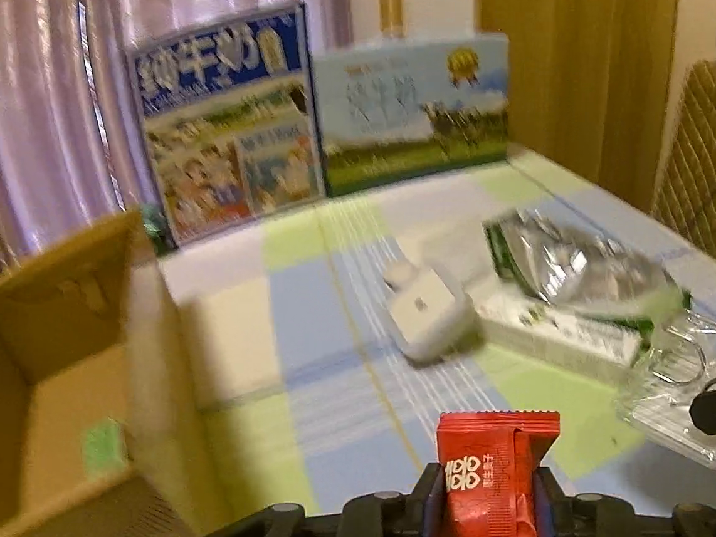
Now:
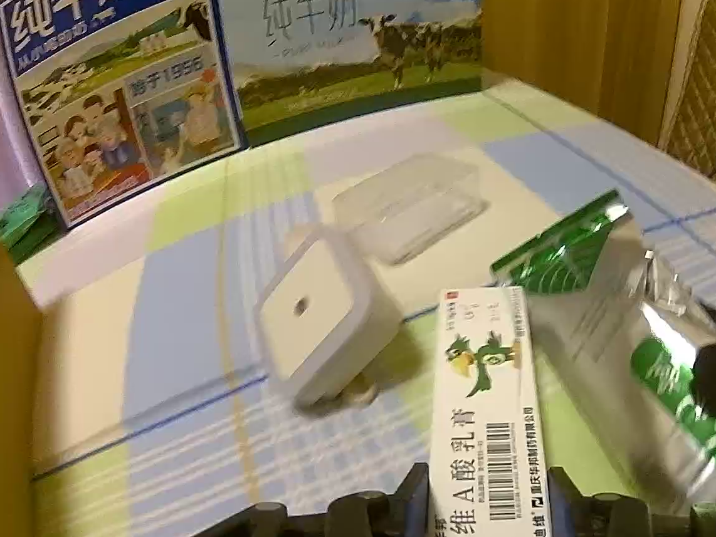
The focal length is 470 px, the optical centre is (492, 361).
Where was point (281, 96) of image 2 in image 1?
[359, 161]
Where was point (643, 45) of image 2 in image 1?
[637, 112]
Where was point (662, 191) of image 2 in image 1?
[637, 241]
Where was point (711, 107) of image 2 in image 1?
[694, 165]
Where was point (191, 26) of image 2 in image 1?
[291, 100]
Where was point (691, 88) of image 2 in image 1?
[677, 149]
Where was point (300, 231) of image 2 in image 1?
[397, 263]
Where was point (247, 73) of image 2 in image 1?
[333, 142]
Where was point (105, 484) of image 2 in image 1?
[272, 410]
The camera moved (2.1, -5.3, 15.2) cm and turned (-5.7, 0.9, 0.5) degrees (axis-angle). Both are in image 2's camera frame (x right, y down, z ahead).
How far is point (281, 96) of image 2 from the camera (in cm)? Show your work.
Same point in image 1: (359, 161)
Lens distortion: too large to triangulate
Depth: about 37.4 cm
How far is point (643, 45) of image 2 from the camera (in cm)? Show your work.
Same point in image 1: (637, 112)
Lens distortion: too large to triangulate
Depth: about 69.7 cm
